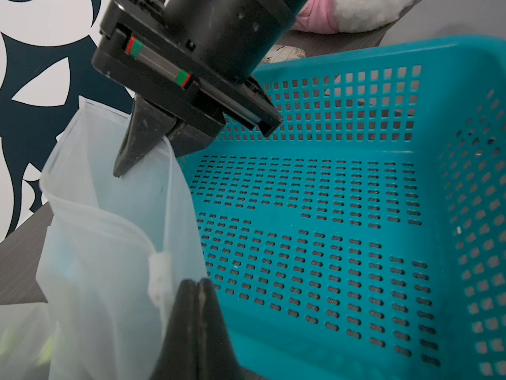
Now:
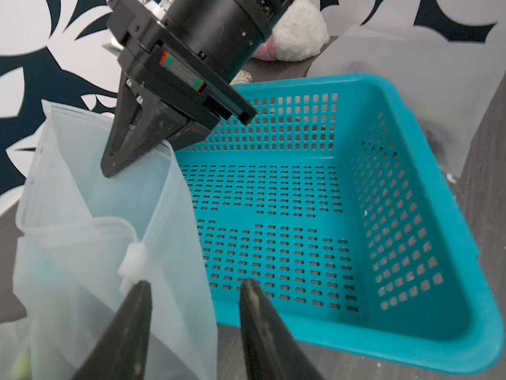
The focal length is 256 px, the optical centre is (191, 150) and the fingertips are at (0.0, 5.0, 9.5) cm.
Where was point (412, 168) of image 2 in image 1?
out of view
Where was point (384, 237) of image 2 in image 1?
[491, 270]
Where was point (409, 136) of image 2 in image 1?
out of view
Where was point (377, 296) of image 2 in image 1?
[473, 353]
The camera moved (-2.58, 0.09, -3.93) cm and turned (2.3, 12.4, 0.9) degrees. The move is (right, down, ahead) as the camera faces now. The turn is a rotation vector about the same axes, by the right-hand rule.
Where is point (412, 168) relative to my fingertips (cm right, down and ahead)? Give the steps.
Match in image 1: out of view, so can't triangulate
Depth ≈ 21.2 cm
Right of the camera = (x - centre x) * depth / focal length = (412 - 191) * 21.2 / 256 = 18.3 cm
Down from the camera = (y - centre y) * depth / focal length = (168 - 150) * 21.2 / 256 = 1.5 cm
From the fingertips = (right, down, depth) - fingertips = (18.3, 1.5, 21.2) - (0.0, 5.0, 9.5) = (18.3, -3.5, 11.7) cm
Between the fingers? no
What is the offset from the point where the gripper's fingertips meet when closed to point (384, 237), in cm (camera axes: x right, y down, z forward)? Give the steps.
Match in image 1: (491, 270)
Lens distortion: small
Without the rotation = (491, 270) rotated by (-2.3, -12.4, -0.9) degrees = (390, 255)
Shift in y = 255 - 237 = 18 px
Pixels from centre = 255 - 150 = 105 px
Depth = (focal length * move down - pixels from centre * move ahead) / shift = (256 * 0.09 - 105 * (-3.93)) / 18 = (23.04 - (-412.65)) / 18 = 435.69 / 18 = 24.2 cm
Right of the camera ≈ 18.3 cm
Down from the camera ≈ 7.8 cm
From the fingertips = (right, down, depth) - fingertips = (18.3, 7.8, 24.2) - (0.0, 5.0, 9.5) = (18.3, 2.8, 14.7) cm
Between the fingers? no
